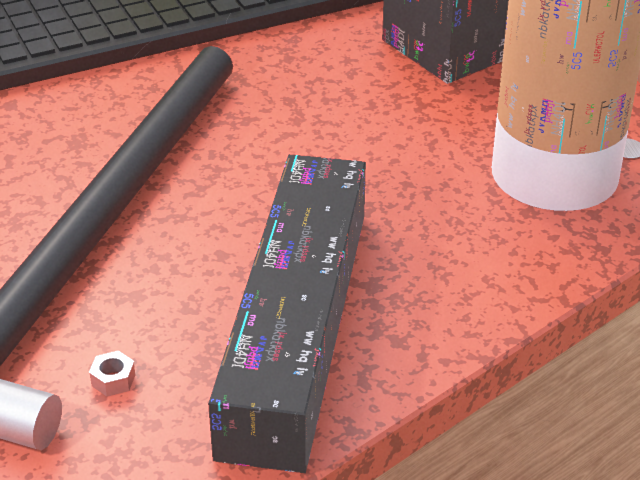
1. From this vantage point, how far off is the box near x=289, y=318 in mm? Digits only.
620
2. Which of these two is further from the camera: pixel x=233, y=457, pixel x=491, y=201?
pixel x=491, y=201
3. how far is the box near x=289, y=318 from the nut near x=111, y=366 in real life
Answer in mm. Digits only.
96
